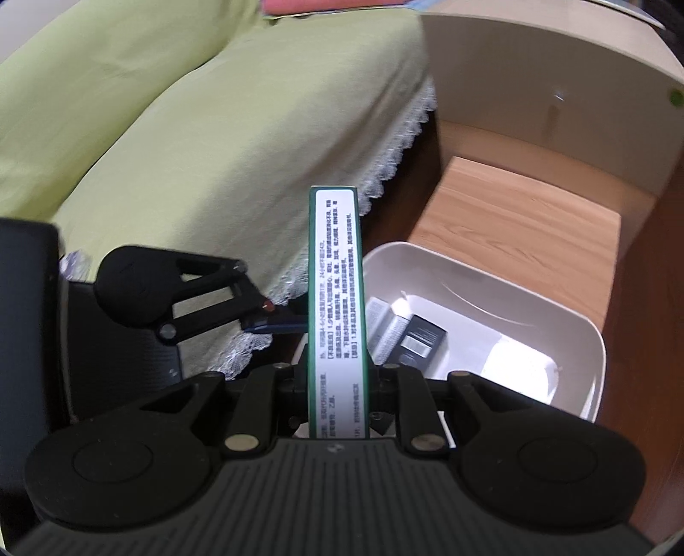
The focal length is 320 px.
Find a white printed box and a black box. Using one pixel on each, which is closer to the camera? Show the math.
White printed box: pixel (382, 324), depth ≈ 35.3 cm
Black box: pixel (421, 337), depth ≈ 31.5 cm
Depths: 31.5 < 35.3
Answer: black box
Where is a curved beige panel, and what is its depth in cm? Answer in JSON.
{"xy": [513, 72], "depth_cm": 30.8}
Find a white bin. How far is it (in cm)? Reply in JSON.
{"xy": [568, 316], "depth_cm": 24.3}
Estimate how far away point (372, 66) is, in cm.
48.5
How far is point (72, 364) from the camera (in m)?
0.09
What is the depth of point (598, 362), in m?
0.21
